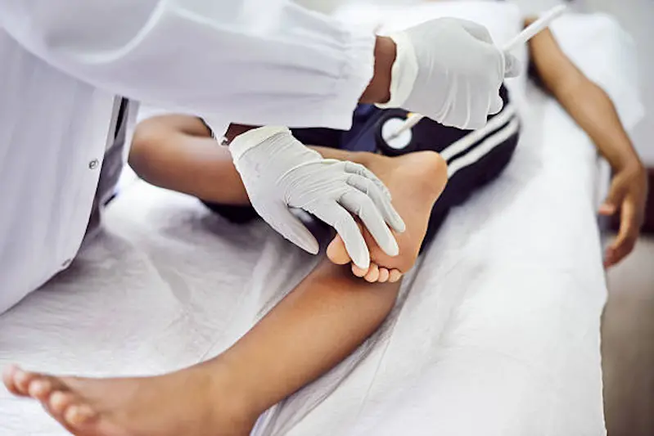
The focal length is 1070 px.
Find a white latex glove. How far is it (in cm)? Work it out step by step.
Location: (314, 192)
Opposite edges: (229, 146), (398, 248)
Size in the image = √((398 − 229)² + (248 − 146)²) = 197 px
True size ≈ 18.9 cm
Depth = focal length × true size / size in the image = 1070 × 18.9 / 197 = 102.7 cm
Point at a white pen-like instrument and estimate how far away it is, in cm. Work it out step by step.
Location: (507, 47)
Opposite edges: (386, 139), (565, 5)
Size in the image = √((565 − 386)² + (139 − 5)²) = 224 px
True size ≈ 22.2 cm
Depth = focal length × true size / size in the image = 1070 × 22.2 / 224 = 106.0 cm
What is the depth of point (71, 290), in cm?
112.1
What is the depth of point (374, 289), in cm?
106.6
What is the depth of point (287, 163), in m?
1.03
